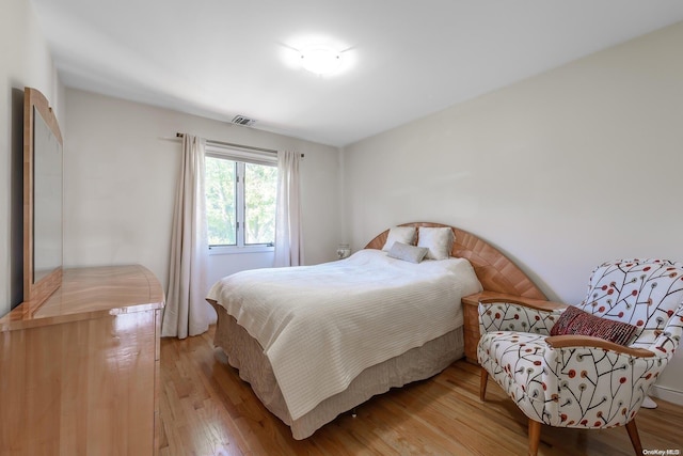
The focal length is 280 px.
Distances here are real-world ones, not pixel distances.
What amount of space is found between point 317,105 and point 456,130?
60.8 inches

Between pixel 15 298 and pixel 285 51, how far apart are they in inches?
82.3

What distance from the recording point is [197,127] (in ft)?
10.7

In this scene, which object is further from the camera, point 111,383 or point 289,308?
point 289,308

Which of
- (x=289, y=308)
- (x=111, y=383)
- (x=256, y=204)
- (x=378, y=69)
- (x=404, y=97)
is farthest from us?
(x=256, y=204)

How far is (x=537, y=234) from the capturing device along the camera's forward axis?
8.01 feet

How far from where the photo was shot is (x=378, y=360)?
5.81 ft

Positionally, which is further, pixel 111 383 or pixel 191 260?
pixel 191 260

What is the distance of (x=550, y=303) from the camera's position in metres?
2.20

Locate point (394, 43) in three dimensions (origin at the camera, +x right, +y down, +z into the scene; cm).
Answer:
(38, -132, 197)

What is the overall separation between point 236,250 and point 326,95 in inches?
85.4

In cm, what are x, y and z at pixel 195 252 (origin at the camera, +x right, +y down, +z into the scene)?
(-164, 28, 310)

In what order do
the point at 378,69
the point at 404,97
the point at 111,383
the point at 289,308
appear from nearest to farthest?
1. the point at 111,383
2. the point at 289,308
3. the point at 378,69
4. the point at 404,97

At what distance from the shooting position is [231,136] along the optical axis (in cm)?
349

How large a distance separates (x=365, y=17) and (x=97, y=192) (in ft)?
9.39

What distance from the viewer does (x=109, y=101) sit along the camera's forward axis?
275cm

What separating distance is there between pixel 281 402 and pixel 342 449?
1.35ft

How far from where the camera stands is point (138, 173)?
2.89 metres

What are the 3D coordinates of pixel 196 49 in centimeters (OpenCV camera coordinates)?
(-106, -131, 203)

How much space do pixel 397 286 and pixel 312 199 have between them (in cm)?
247

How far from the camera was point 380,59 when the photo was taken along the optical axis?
216cm

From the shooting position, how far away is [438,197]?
3215mm

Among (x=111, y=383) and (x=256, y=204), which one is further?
(x=256, y=204)
